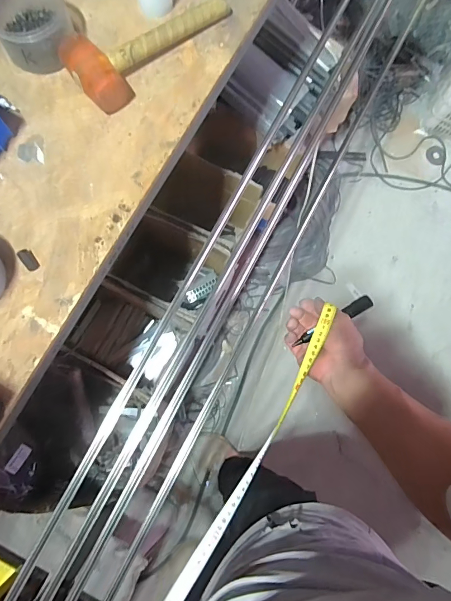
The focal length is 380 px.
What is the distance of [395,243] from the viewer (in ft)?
5.17

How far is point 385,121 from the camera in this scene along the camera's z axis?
166.0 cm

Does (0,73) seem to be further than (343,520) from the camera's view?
Yes

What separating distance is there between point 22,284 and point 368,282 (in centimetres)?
131.5

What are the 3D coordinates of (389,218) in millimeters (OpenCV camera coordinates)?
(682, -343, 1593)

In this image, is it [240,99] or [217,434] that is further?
[217,434]

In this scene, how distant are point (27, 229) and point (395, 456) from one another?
57.6cm

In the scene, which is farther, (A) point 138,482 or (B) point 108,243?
(A) point 138,482

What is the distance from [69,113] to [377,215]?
1.32 m

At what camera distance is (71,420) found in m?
1.06

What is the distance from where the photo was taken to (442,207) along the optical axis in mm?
1614

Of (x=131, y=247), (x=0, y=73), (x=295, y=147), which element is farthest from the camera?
(x=131, y=247)

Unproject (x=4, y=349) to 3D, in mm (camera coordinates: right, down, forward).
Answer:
(-307, 68, 531)

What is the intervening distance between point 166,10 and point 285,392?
1.20m

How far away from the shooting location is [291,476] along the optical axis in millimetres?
1403

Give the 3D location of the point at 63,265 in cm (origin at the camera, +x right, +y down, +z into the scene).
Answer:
(-23.5, -5.1, 55.7)

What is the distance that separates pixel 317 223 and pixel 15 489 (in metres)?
1.31

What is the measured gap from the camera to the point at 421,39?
178.1cm

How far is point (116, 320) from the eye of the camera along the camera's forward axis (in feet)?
3.60

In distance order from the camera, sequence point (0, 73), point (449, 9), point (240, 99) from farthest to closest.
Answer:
point (449, 9)
point (240, 99)
point (0, 73)

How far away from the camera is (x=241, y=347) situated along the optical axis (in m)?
1.43

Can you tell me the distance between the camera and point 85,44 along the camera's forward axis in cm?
56.7

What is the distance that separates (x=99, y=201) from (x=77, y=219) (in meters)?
0.04
